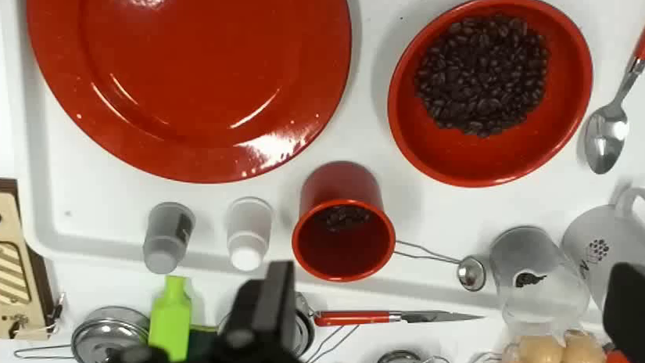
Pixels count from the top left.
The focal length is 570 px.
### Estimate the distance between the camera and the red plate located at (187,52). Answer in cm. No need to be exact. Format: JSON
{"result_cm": 49}

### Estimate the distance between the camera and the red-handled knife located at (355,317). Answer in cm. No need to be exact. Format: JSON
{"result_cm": 64}

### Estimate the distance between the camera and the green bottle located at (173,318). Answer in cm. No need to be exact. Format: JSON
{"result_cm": 60}

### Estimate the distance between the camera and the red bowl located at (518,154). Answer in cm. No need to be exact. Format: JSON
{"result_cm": 52}

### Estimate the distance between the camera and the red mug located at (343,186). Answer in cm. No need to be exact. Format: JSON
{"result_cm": 52}

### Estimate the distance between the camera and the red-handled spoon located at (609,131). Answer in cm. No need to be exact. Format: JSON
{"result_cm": 54}

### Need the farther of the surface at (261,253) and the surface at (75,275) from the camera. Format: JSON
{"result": "surface at (75,275)"}

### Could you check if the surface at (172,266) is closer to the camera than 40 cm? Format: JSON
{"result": false}

